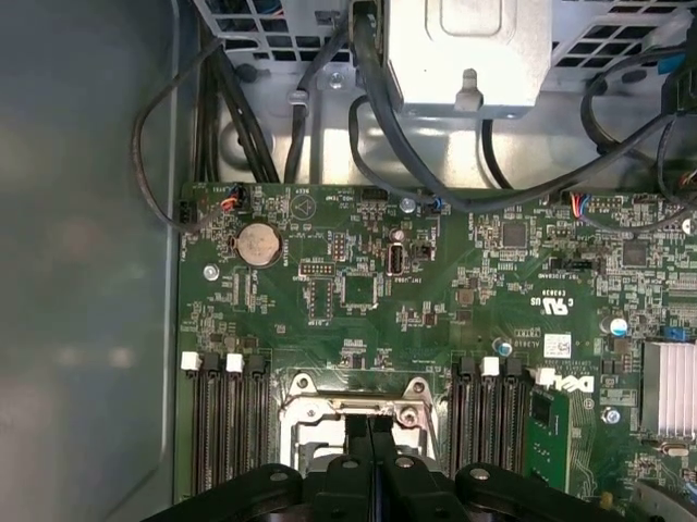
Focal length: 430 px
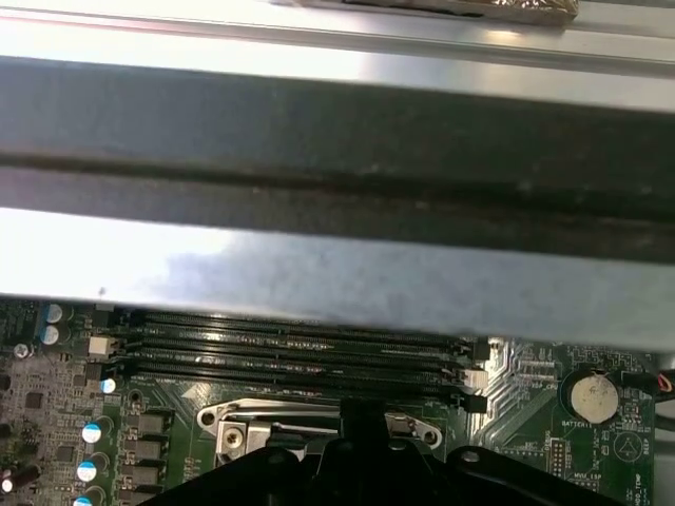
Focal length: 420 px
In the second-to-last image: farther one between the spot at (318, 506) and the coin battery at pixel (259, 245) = the coin battery at pixel (259, 245)
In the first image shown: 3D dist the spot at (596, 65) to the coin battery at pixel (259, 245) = 19 cm
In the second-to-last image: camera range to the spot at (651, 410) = 20 cm
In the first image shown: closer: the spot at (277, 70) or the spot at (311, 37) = the spot at (311, 37)
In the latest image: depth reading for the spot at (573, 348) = 18 cm
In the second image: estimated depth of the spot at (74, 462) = 17 cm
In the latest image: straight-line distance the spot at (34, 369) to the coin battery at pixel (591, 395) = 23 cm
